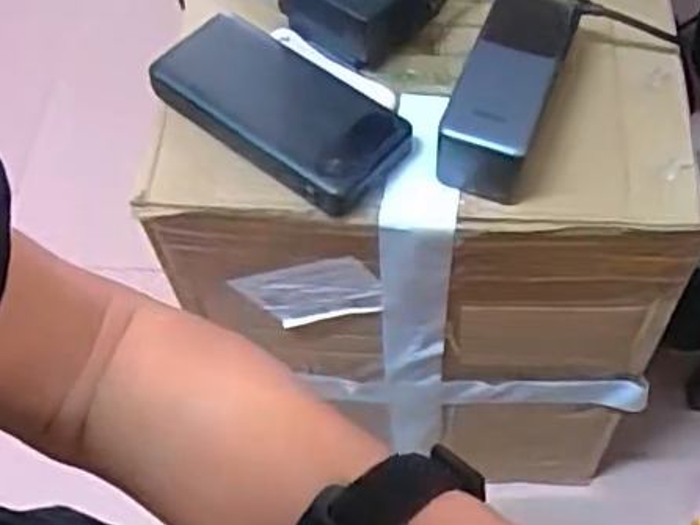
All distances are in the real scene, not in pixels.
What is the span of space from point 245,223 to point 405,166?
10.2 cm

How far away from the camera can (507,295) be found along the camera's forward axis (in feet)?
1.895

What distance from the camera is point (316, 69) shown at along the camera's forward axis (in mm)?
551

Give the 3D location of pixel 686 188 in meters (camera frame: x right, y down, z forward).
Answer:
(0.197, -0.043, 0.499)

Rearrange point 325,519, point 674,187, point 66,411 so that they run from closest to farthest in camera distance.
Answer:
point 325,519 < point 66,411 < point 674,187

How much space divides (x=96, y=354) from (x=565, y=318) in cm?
38.3

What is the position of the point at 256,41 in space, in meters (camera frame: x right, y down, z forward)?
(-0.060, -0.142, 0.557)

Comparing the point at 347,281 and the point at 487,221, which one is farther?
the point at 347,281

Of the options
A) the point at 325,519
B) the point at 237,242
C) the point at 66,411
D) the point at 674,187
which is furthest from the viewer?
the point at 237,242

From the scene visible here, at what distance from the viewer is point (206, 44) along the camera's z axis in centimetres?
54.1

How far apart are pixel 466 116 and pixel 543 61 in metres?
0.060

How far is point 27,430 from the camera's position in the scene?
0.331 meters

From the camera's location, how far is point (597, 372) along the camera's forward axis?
67.1 cm

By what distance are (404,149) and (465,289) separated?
0.105m

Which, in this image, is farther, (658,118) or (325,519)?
(658,118)

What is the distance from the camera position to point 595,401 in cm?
71.4

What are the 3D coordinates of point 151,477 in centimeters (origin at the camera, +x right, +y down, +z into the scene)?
(-6.9, 7.5, 31.3)

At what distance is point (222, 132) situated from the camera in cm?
52.1

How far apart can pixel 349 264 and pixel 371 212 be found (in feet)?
0.199

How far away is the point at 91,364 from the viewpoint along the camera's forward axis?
299 mm

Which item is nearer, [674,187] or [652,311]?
[674,187]

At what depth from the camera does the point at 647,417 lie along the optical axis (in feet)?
3.113

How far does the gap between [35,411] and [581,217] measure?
32.1 cm
